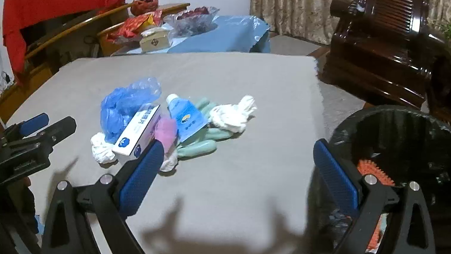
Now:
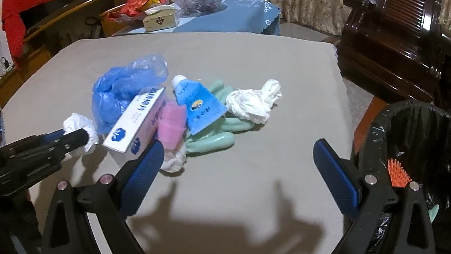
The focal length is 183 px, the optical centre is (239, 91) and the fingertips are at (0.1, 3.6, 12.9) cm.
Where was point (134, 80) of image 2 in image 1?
[133, 98]
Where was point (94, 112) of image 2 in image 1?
[102, 125]
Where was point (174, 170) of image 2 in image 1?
[168, 170]
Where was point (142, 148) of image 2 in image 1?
[141, 151]
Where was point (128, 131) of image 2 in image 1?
[132, 140]
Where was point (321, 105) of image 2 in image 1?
[294, 116]
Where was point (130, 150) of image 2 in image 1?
[133, 154]
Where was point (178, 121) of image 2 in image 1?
[170, 131]
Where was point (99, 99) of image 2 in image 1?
[106, 114]
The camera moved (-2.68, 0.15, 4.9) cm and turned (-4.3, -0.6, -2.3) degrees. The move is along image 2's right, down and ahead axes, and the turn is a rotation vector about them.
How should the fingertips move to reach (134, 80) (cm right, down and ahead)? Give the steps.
In image 1: (133, 98)
Lens distortion: too large to triangulate
Depth ~ 20.0 cm
Right of the camera ~ -13.0 cm
Down from the camera ~ -1.4 cm
Offset = (right, down, depth) - fingertips = (-13.0, -1.4, 20.0) - (0.1, 3.6, 12.9) = (-13.1, -5.0, 7.1) cm
Between the fingers? no
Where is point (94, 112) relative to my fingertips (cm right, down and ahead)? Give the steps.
In image 1: (102, 125)
Lens distortion: too large to triangulate
Depth ~ 18.3 cm
Right of the camera ~ -19.0 cm
Down from the camera ~ 2.8 cm
Offset = (right, down, depth) - fingertips = (-19.0, 2.8, 18.3) - (0.1, 3.6, 12.9) = (-19.1, -0.8, 5.4) cm
Between the fingers? no
